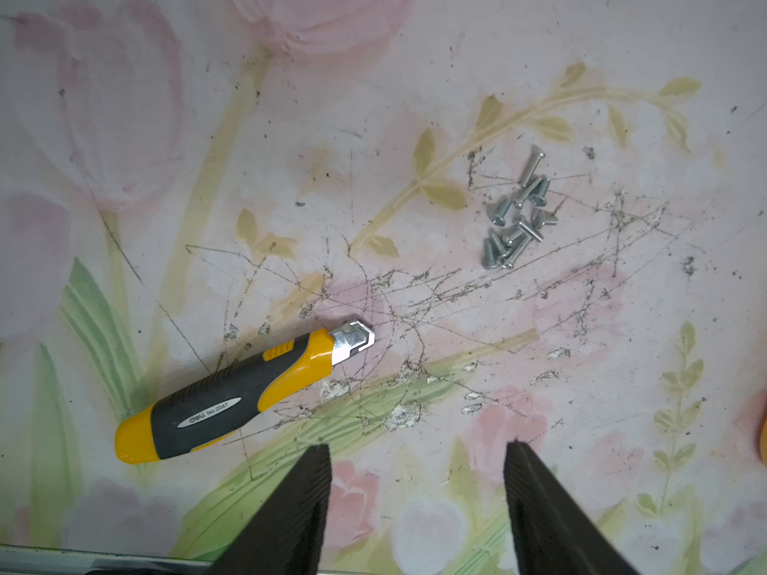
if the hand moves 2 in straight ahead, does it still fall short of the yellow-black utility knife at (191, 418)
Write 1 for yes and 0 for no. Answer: 1
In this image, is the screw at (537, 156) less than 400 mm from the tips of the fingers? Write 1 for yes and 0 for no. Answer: 1
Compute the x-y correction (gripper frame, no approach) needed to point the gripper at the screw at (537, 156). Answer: right by 2.9 in and up by 2.4 in
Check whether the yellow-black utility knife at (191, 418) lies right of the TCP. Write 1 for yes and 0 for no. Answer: 0
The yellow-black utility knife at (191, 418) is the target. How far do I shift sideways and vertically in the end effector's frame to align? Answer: left by 5.2 in and down by 2.5 in
